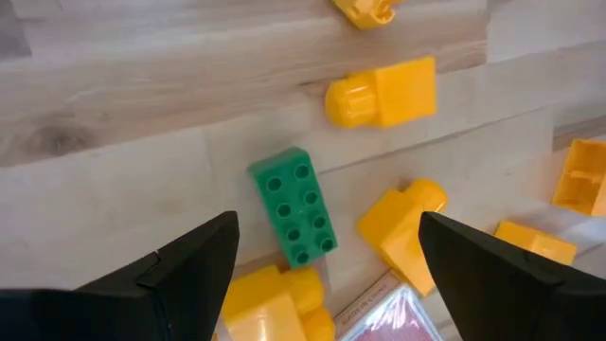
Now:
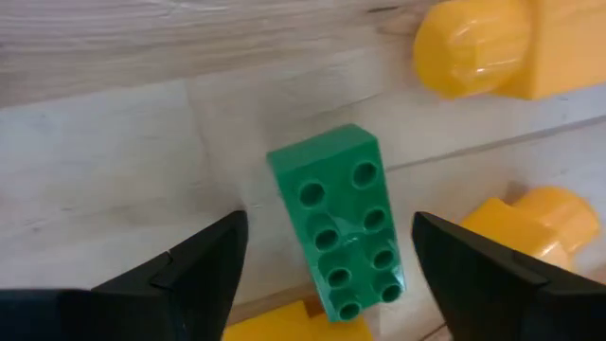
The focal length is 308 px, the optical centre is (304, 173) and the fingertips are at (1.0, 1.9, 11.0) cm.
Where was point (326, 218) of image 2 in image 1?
[283, 198]
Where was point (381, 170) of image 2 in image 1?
[311, 169]
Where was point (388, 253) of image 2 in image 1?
[322, 218]
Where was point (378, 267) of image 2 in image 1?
[317, 228]
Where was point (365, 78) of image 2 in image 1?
[302, 120]
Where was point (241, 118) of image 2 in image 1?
[232, 146]
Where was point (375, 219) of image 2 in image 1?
[312, 198]
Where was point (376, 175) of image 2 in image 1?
[309, 172]
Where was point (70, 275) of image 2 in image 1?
[128, 244]
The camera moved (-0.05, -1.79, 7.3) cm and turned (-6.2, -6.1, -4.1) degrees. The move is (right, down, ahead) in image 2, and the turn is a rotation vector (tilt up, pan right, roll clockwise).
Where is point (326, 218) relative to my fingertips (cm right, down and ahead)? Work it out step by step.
Match in image 1: (283, 198)
Lens distortion: small
Corrected for the turn = (283, 198) rotated by (6.2, 6.1, 4.1) degrees = (315, 164)
Disparity in y = 164 - 218 = -54 px
Pixels from centre = 164 - 173 = -9 px
Depth = (focal length · move down - pixels from centre · move ahead) / disparity = (308 · (-1.79) - (-9) · 7.3) / (-54) = (-551.32 - (-65.7)) / (-54) = -485.62 / (-54) = 9.0 cm
Right of the camera = (x - centre x) · depth / focal length = (326 - 304) · 9.0 / 308 = 0.6 cm
Down from the camera = (y - centre y) · depth / focal length = (218 - 173) · 9.0 / 308 = 1.3 cm
Offset = (right, down, depth) - fingertips = (0.6, 1.3, 9.0) - (1.0, 1.9, 11.0) = (-0.4, -0.6, -2.0) cm
Between the fingers? maybe
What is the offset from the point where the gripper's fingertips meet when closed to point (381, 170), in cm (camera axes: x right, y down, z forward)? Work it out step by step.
Match in image 1: (311, 169)
Lens distortion: small
Corrected for the turn = (311, 169) rotated by (6.2, 6.1, 4.1) degrees = (346, 137)
Disparity in x = 346 - 381 = -35 px
Pixels from centre = 346 - 304 = 42 px
Depth = (focal length · move right - pixels from centre · move ahead) / disparity = (308 · (-0.05) - 42 · 7.3) / (-35) = (-15.4 - 306.6) / (-35) = -322 / (-35) = 9.2 cm
Right of the camera = (x - centre x) · depth / focal length = (381 - 304) · 9.2 / 308 = 2.3 cm
Down from the camera = (y - centre y) · depth / focal length = (170 - 173) · 9.2 / 308 = -0.1 cm
Offset = (right, down, depth) - fingertips = (2.3, -0.1, 9.2) - (1.0, 1.9, 11.0) = (1.3, -2.0, -1.8) cm
Between the fingers? no
